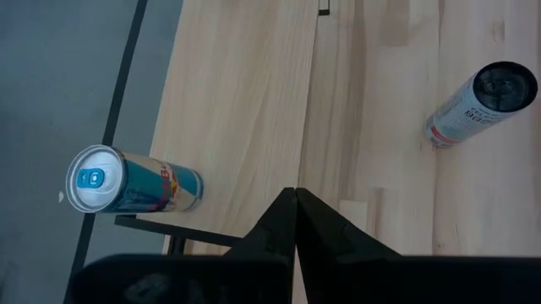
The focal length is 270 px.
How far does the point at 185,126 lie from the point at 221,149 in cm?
6.1

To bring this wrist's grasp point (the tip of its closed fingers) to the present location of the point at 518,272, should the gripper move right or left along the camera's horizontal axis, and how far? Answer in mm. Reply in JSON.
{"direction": "right", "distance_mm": 21}

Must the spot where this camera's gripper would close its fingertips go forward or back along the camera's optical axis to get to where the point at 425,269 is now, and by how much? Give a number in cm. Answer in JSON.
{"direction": "back", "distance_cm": 7.5}

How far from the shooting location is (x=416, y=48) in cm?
45.5

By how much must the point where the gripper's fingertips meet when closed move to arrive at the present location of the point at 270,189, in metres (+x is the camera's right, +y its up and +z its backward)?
(-0.013, -0.021, -0.201)

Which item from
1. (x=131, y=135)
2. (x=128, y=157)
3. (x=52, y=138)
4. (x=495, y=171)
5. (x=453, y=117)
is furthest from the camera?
(x=52, y=138)

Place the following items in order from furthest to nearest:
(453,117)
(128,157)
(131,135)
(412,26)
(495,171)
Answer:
(131,135) > (412,26) > (495,171) > (453,117) > (128,157)

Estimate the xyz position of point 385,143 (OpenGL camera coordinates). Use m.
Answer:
(0.181, 0.017, -0.435)

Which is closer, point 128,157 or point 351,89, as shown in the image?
point 128,157

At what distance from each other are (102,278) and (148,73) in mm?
1801

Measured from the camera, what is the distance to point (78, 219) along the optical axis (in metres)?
1.509

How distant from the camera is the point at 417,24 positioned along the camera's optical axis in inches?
18.20

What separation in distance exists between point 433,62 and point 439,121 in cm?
13.6

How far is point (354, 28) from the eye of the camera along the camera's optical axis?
486 mm

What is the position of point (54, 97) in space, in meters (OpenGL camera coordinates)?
(-1.395, 0.365, -1.733)

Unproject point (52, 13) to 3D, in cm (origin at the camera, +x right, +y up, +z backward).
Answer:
(-152.3, 97.6, -187.9)

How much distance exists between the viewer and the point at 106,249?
143.8 cm

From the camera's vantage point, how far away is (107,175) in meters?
0.204

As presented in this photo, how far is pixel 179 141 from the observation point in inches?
13.65

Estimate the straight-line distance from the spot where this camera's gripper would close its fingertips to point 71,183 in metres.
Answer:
0.191

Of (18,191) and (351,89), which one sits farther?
(18,191)

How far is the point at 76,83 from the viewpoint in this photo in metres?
1.717

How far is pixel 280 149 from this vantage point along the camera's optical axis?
1.041 feet

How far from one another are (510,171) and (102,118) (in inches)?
72.52

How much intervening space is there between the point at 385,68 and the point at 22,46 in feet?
8.123

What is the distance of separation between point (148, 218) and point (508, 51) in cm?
57.7
